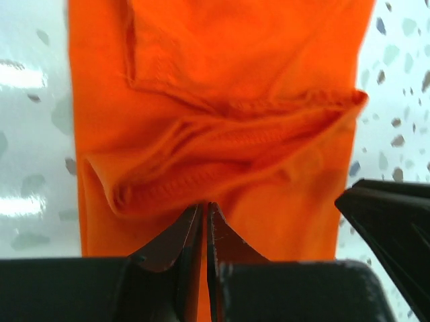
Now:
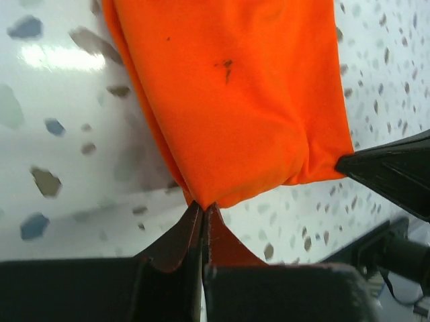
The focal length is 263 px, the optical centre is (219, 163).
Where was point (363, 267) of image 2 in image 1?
out of view
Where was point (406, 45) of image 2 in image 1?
out of view
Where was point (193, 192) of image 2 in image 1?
moved
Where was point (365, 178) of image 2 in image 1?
moved
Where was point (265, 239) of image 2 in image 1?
out of view
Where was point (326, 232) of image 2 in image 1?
out of view
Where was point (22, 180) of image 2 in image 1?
out of view
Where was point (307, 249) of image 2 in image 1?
out of view
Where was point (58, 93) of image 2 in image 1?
out of view
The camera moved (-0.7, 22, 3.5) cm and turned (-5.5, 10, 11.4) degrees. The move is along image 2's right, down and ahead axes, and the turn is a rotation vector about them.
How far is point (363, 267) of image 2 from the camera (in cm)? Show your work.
Match in image 1: out of view, so can't triangulate
Depth by eye ≈ 40.5 cm
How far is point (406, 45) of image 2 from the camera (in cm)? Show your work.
Match in image 1: out of view, so can't triangulate
Depth by eye ≈ 39.4 cm
